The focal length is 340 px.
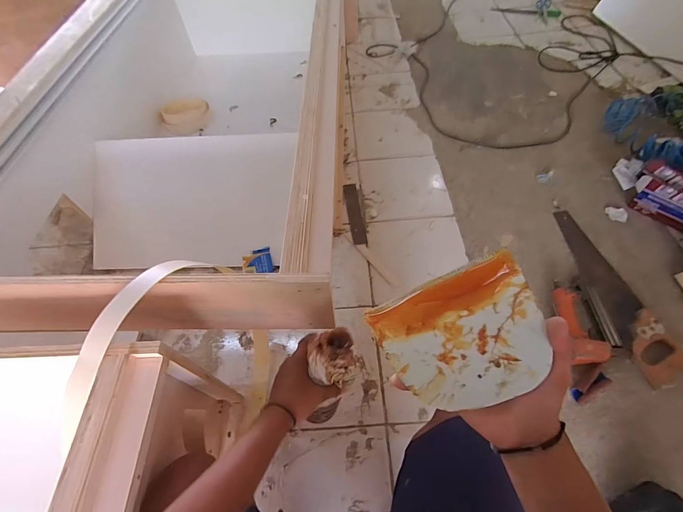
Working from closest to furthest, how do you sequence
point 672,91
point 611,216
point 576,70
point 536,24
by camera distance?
point 611,216 < point 672,91 < point 576,70 < point 536,24

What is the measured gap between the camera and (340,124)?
1.413 m

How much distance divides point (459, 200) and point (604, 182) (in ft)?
1.615

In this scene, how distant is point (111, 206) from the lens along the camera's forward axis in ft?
3.599

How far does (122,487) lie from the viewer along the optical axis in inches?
16.32

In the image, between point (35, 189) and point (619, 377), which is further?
point (35, 189)

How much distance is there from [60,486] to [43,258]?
1.056 meters

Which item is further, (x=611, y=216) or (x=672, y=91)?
(x=672, y=91)

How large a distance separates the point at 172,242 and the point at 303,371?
2.882ft

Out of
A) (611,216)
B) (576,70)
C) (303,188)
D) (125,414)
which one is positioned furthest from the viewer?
(576,70)

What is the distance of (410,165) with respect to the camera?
1.282m

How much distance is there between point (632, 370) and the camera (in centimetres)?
80.5

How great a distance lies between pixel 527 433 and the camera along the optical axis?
29.6cm

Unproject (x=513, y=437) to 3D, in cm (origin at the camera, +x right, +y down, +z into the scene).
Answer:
(15.4, 16.2, 30.0)

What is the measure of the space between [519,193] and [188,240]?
1.169 metres

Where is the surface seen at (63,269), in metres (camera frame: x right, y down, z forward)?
(-0.940, 0.047, 1.138)

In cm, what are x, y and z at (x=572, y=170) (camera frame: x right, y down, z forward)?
(82.2, -30.5, 119.5)

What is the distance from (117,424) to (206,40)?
77.78 inches

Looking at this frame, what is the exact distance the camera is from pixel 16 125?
84.5 centimetres

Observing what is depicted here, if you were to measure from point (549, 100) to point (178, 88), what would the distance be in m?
1.662

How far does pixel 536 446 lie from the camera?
0.295 m

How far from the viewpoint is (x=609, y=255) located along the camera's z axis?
1.054m

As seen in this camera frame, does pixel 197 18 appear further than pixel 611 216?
Yes
